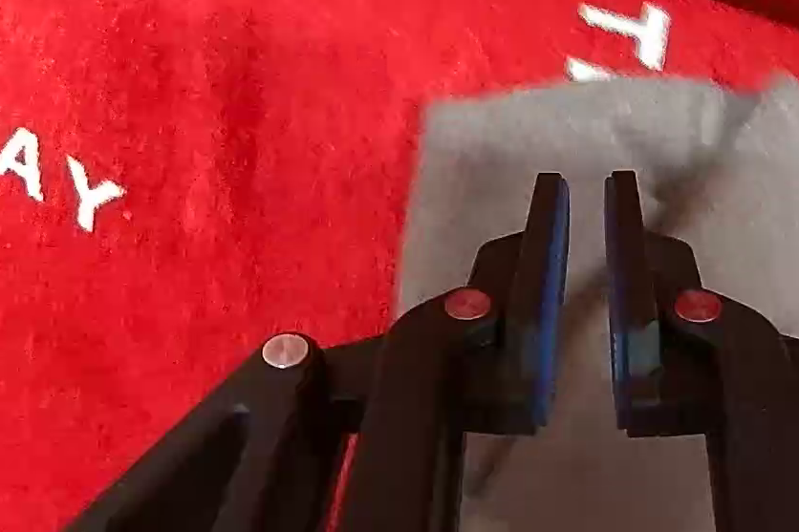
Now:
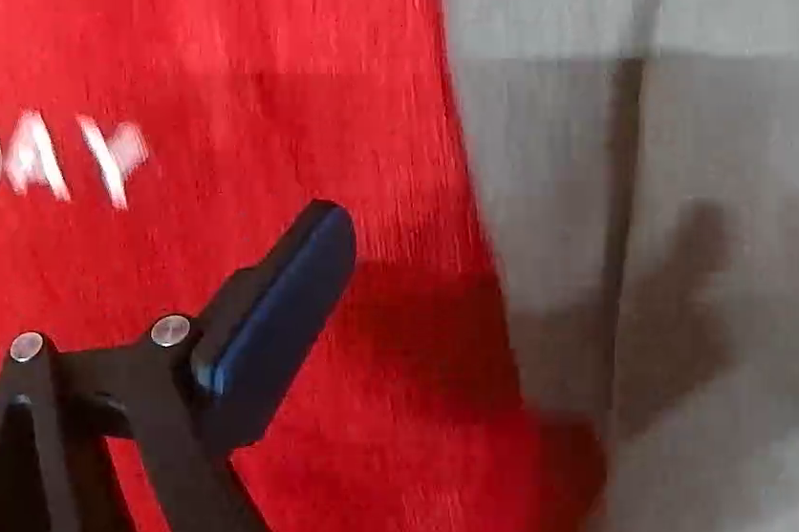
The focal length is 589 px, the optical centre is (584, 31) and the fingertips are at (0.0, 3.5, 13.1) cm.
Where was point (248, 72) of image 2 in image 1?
[229, 173]
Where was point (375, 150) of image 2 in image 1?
[318, 310]
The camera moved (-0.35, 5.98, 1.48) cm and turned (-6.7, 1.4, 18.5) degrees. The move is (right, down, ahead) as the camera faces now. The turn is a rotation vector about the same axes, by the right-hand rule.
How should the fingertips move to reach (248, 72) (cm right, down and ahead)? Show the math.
Match in image 1: (229, 173)
Lens distortion: too large to triangulate
Depth ≈ 17.6 cm
Right of the camera ≈ -11.4 cm
Down from the camera ≈ 1.4 cm
Offset = (right, down, depth) - fingertips = (-11.4, 1.4, 17.6) - (0.0, 3.5, 13.1) = (-11.4, -2.1, 4.5) cm
Between the fingers? no
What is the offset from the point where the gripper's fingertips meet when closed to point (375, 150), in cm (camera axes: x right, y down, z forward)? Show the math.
Match in image 1: (318, 310)
Lens distortion: too large to triangulate
Depth ≈ 17.0 cm
Right of the camera ≈ -6.4 cm
Down from the camera ≈ 3.6 cm
Offset = (right, down, depth) - fingertips = (-6.4, 3.6, 17.0) - (0.0, 3.5, 13.1) = (-6.4, 0.1, 3.9) cm
Between the fingers? no
